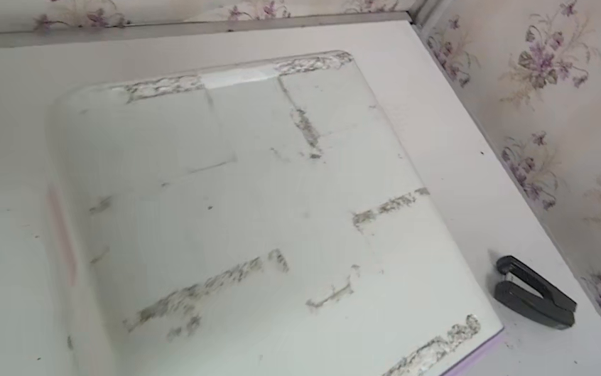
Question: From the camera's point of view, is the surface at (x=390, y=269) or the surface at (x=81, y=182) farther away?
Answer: the surface at (x=390, y=269)

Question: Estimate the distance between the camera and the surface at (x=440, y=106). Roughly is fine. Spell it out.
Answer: seven hundred nine millimetres

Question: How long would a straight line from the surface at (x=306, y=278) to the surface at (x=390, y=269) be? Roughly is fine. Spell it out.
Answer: fifty millimetres

